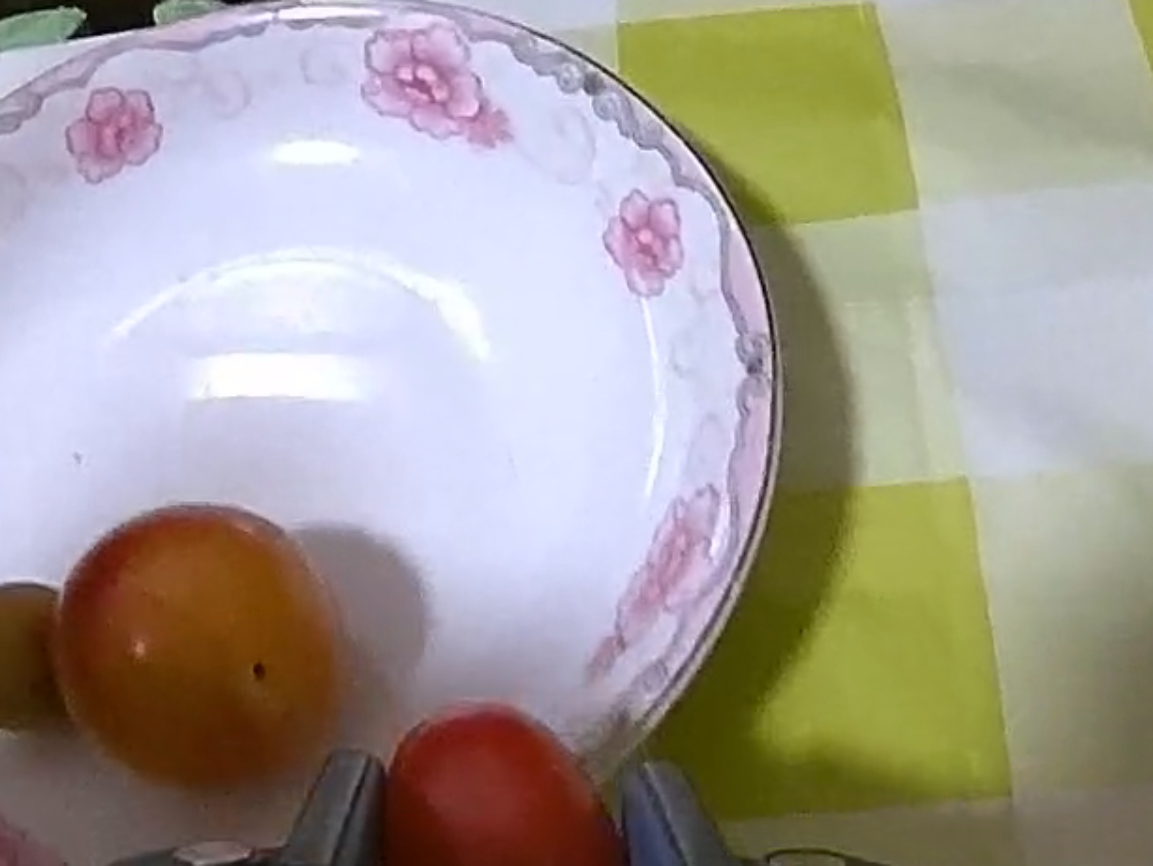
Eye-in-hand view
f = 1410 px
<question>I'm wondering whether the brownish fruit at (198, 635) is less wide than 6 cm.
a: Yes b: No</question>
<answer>a</answer>
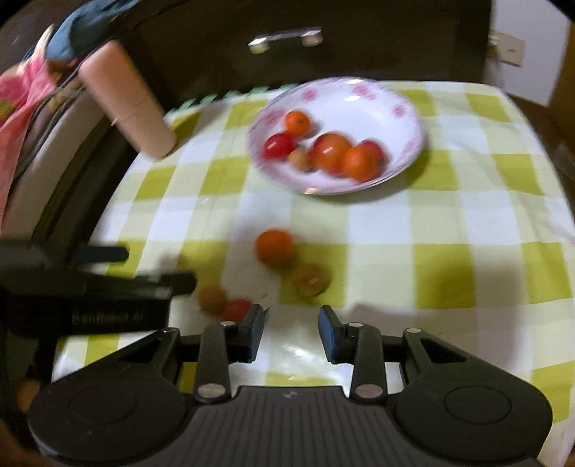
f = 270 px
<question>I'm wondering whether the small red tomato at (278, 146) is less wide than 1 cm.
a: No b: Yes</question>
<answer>a</answer>
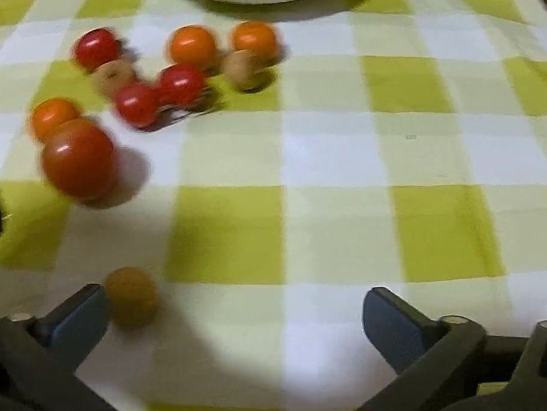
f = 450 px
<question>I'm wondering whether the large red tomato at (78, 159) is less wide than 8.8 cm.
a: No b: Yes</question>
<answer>b</answer>
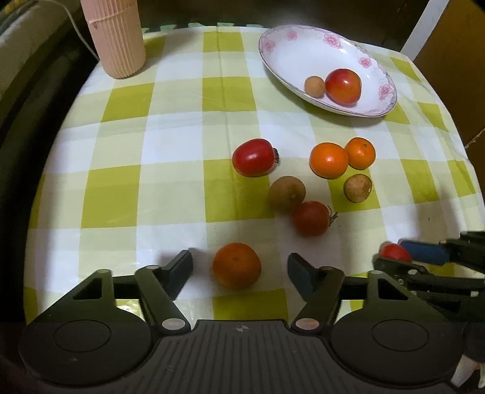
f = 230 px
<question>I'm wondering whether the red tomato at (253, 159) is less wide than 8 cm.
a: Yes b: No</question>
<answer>a</answer>
